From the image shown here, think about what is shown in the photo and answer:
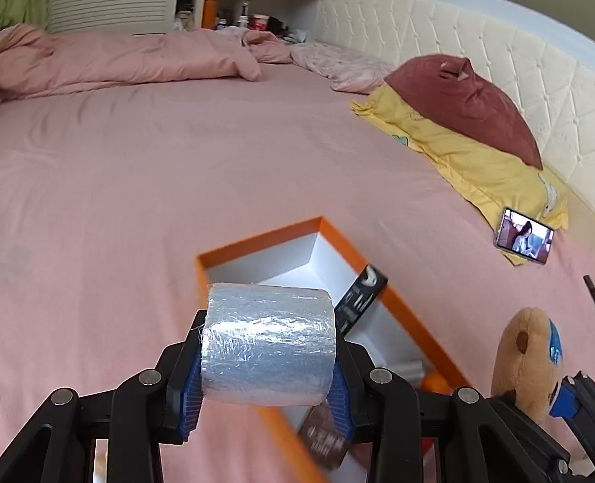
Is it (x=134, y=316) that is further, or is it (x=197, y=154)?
(x=197, y=154)

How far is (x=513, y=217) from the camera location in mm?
451

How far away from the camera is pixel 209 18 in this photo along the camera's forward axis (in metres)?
1.161

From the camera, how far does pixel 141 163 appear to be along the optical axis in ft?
1.317

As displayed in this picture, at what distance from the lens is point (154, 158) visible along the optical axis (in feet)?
1.374

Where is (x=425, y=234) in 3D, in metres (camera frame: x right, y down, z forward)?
(0.191, -0.011, 0.423)

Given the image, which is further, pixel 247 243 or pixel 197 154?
pixel 197 154

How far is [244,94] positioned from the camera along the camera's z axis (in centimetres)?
73.4

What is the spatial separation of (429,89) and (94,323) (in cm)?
71.4

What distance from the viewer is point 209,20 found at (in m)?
1.168

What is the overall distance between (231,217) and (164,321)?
15.9 centimetres

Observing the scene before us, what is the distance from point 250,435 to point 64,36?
1323 mm

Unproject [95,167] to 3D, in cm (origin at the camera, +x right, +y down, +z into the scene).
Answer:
(-30.3, -11.5, 37.4)

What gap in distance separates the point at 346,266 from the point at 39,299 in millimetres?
299

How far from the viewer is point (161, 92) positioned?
0.660m

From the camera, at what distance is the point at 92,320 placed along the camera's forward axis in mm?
214

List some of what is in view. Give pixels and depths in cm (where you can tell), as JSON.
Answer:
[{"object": "plastic-wrapped roll", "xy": [268, 345], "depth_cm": 8.7}, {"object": "lit phone", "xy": [523, 244]}, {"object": "rumpled pink duvet", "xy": [126, 62], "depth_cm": 66.2}, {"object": "dark red cushion", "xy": [470, 105], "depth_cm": 50.8}, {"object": "orange box", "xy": [416, 331], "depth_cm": 22.0}, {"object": "yellow pillow", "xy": [470, 160], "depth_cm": 56.1}]

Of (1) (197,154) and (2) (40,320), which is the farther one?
(1) (197,154)
